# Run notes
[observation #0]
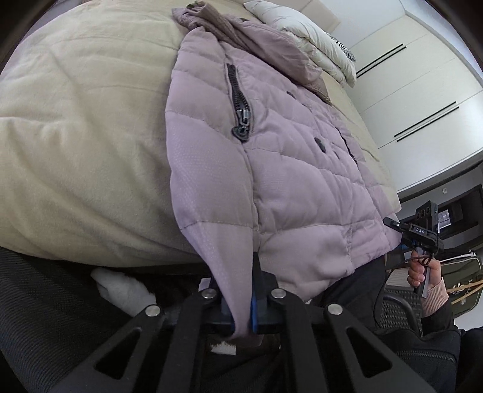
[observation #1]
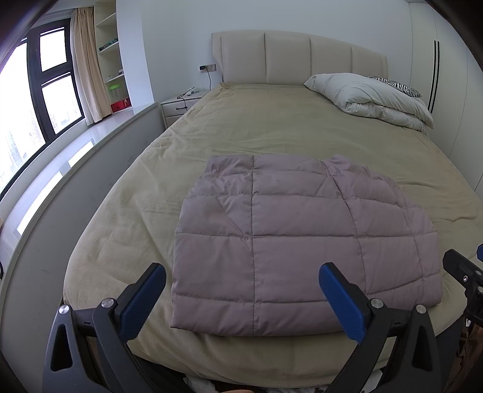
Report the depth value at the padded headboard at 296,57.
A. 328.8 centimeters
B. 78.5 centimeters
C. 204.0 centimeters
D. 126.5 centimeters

D.

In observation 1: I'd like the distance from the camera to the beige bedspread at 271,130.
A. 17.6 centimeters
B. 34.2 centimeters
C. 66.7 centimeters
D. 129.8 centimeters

C.

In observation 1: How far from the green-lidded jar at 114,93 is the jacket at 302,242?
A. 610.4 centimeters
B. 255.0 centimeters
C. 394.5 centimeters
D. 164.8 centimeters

B.

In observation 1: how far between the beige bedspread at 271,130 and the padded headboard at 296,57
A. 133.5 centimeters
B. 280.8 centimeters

A.

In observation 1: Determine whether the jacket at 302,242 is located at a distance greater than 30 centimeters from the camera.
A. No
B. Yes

A.

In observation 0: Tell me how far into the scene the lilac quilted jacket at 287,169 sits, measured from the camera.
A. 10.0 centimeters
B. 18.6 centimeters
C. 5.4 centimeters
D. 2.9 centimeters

B.

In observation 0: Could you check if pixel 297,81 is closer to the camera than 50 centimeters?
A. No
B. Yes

B.

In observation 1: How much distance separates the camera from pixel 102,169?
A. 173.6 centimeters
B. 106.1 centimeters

B.

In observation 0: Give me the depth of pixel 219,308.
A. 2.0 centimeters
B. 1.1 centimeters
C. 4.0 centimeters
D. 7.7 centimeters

D.

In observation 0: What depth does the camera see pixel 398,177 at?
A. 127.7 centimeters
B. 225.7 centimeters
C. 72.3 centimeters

A.

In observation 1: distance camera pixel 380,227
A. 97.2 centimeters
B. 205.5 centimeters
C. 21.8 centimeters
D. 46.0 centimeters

C.

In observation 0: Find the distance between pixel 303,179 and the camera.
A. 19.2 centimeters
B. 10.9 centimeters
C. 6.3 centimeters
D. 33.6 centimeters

A.

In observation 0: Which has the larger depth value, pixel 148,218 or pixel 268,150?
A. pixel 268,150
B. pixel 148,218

A.

